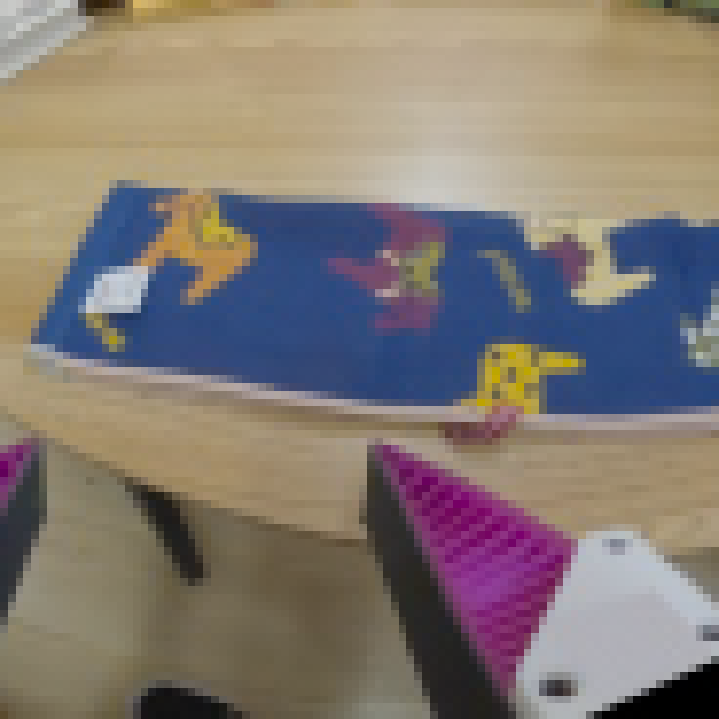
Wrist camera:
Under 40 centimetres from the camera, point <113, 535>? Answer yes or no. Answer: No
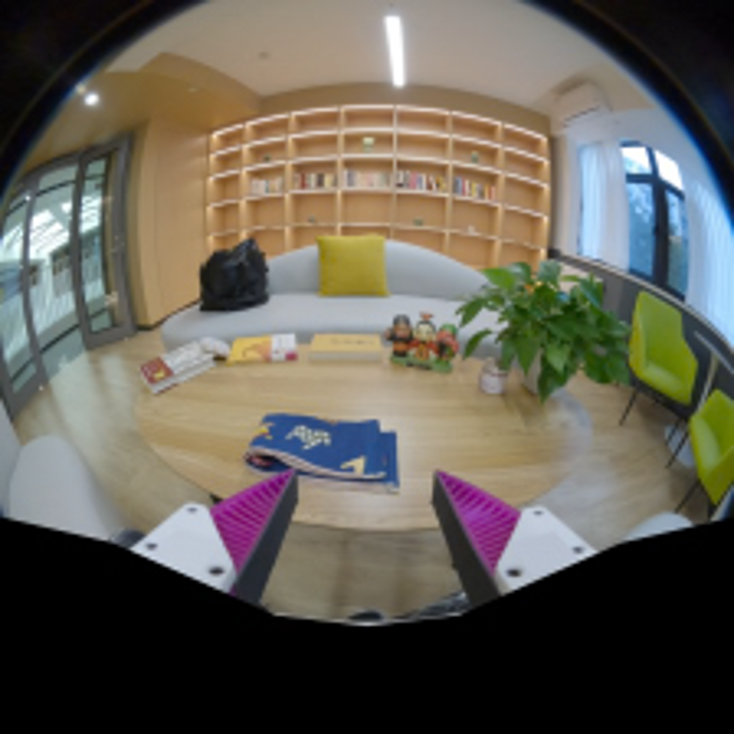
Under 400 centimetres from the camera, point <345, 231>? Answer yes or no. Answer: Yes
